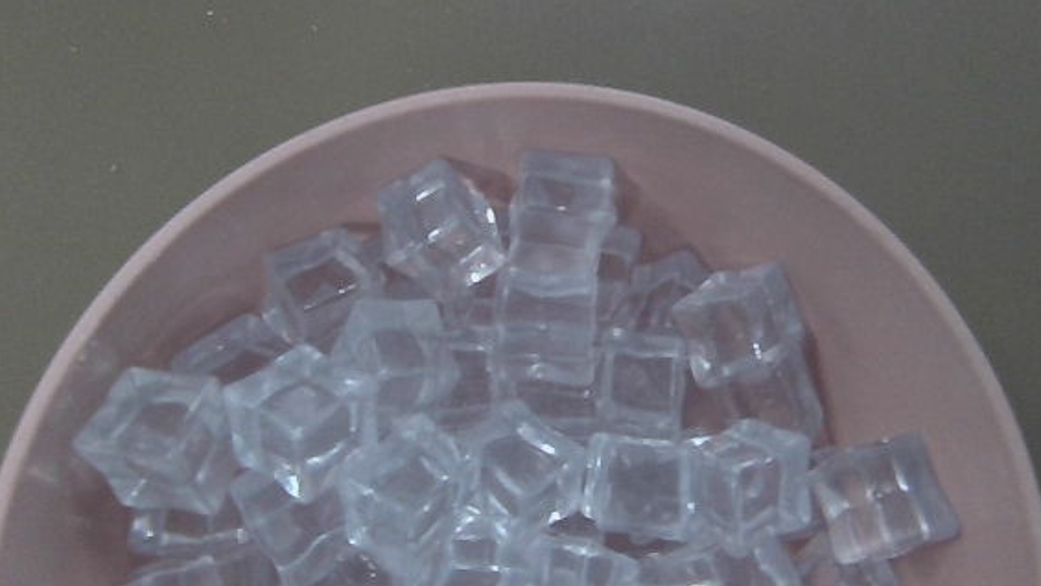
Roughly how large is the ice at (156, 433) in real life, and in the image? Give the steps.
Physical size ~ 2.9 cm
Edge pixels: (149, 507), (163, 373)
Apparent size = sqrt((163 - 149)**2 + (507 - 373)**2) = 135 px
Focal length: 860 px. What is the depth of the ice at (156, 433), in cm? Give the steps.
Depth = focal length * physical size / apparent size = 860 * 2.9 / 135 = 18.5 cm
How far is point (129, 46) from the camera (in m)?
0.28
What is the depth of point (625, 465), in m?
0.21
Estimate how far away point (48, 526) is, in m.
0.17
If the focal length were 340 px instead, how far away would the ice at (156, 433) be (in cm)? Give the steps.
Depth = focal length * physical size / apparent size = 340 * 2.9 / 135 = 7.3 cm
